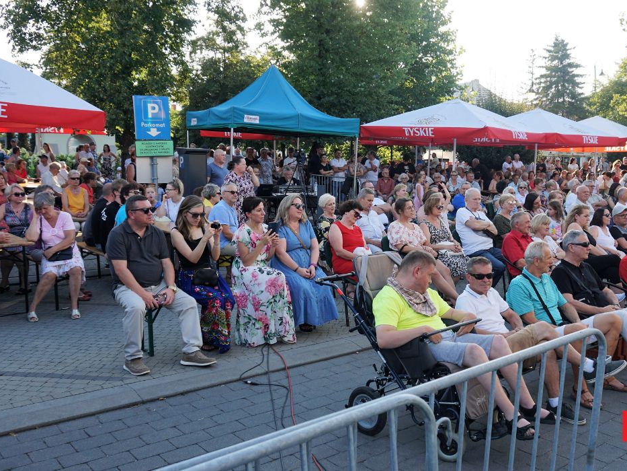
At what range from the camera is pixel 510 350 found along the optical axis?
13.9 ft

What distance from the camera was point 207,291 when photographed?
605 cm

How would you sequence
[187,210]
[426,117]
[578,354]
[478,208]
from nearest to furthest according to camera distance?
[578,354] → [187,210] → [478,208] → [426,117]

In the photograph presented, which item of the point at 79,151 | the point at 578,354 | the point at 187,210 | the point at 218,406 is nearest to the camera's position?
the point at 578,354

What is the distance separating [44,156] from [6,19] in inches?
455

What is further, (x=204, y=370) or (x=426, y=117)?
(x=426, y=117)

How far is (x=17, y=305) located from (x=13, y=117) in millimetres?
2384

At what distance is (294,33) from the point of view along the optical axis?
21042 mm

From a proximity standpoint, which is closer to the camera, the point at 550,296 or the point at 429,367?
the point at 429,367

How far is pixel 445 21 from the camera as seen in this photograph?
35.2m

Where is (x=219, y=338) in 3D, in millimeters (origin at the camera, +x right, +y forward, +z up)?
(-945, 5946, -1042)

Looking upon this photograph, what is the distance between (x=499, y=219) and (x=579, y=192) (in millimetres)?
2819

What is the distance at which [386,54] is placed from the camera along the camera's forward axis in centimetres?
2239

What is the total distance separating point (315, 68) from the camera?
20.9m

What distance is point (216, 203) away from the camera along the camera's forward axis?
8.75 meters

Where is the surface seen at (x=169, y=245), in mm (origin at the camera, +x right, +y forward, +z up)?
(-1658, 6823, -112)

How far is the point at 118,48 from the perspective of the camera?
24.0 m

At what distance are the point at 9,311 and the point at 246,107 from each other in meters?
6.15

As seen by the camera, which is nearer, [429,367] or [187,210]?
[429,367]

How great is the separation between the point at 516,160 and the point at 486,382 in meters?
20.3

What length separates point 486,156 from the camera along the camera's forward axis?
28.8 meters

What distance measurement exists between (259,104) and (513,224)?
6.92 metres

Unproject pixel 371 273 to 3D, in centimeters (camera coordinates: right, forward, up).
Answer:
(54, 537, -35)
